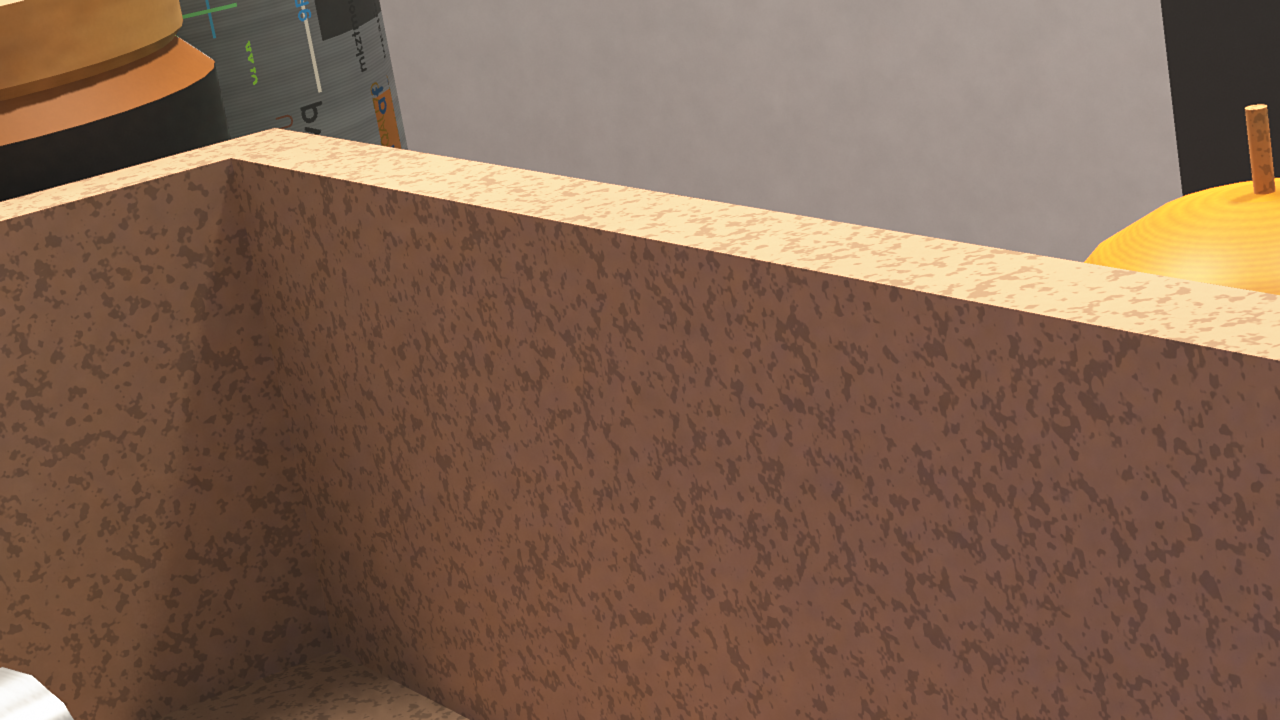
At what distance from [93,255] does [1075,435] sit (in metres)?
0.167

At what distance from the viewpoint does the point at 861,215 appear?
12.457 feet

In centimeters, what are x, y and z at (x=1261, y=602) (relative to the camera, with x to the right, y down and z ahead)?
(5.0, 1.9, 21.8)

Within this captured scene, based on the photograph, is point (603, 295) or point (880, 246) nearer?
point (880, 246)

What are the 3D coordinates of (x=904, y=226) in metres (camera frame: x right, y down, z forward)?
(0.365, -0.184, 3.759)

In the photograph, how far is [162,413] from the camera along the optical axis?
1.201 feet

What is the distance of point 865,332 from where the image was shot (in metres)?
0.253

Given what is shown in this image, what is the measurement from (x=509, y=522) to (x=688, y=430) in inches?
1.89

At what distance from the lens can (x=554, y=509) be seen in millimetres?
316

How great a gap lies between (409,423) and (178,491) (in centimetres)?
4.4

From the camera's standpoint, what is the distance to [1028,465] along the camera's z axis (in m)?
0.238

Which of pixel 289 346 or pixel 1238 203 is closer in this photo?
pixel 1238 203

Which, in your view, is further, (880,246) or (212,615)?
(212,615)

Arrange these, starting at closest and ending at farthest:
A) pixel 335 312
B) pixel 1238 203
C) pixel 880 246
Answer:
pixel 880 246 < pixel 1238 203 < pixel 335 312

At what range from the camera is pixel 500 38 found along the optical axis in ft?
13.436

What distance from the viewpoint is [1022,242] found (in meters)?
3.651

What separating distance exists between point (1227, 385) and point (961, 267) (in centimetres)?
4.1

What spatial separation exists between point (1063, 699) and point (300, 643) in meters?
0.163

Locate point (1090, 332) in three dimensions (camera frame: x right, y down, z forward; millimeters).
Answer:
(37, -2, 226)

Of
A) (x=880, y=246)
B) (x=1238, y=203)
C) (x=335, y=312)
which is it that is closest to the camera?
(x=880, y=246)

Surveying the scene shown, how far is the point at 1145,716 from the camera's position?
23.5cm

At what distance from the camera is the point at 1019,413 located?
0.237m

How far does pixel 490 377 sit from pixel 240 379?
0.063 meters
